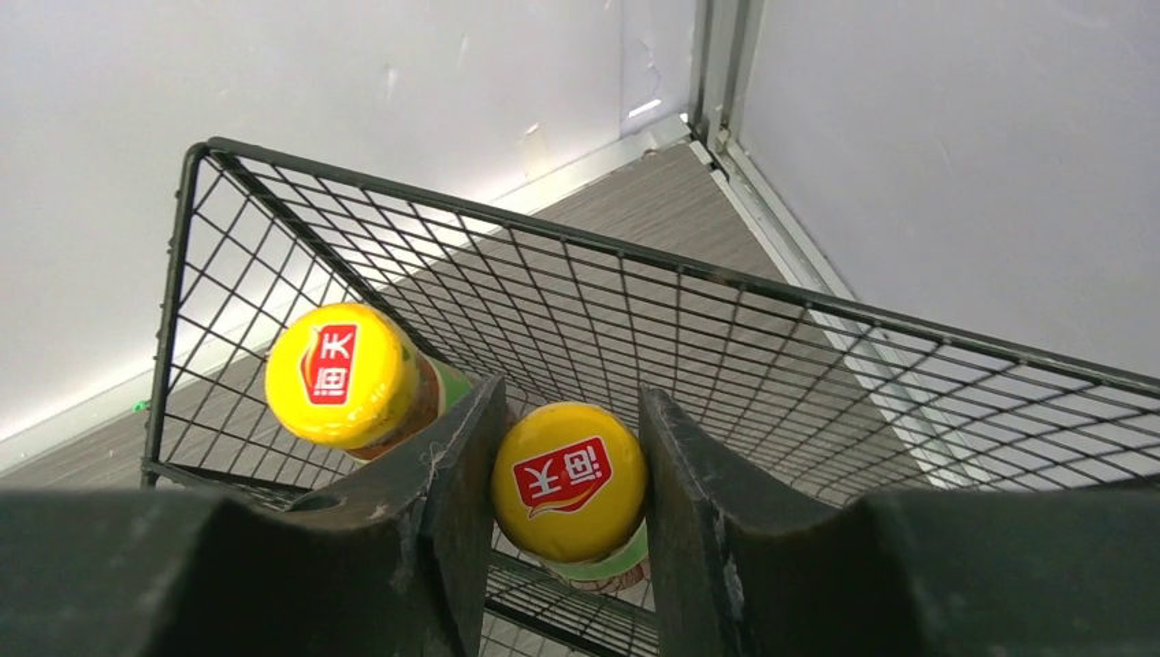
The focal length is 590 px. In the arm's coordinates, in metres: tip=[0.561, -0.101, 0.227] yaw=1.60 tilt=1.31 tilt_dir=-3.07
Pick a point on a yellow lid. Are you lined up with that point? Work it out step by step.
Yellow lid: pixel (569, 475)
Going straight down, the gripper lands at: (628, 511)
Error right in the image ≈ 0.004 m
Error up in the image ≈ -0.024 m, ignoring height (the point only appears above the landing spot because of the viewpoint)
Image right, in the arm's axes = (cos(yaw), sin(yaw)) = (cos(1.60), sin(1.60)) = (-0.029, 1.000)
Image up, in the arm's axes = (-sin(yaw), cos(yaw)) = (-1.000, -0.029)
Move = error right × image right + error up × image up = 0.004 × (-0.029, 1.000) + (-0.024) × (-1.000, -0.029) = (0.024, 0.005) m
Goal = tip + move = (0.561, -0.101) + (0.024, 0.005) = (0.585, -0.096) m
Length of the move = √(0.024² + 0.005²) = 0.025 m
Lined up (within 0.02 m)? 0.025 ≥ 0.02, so no
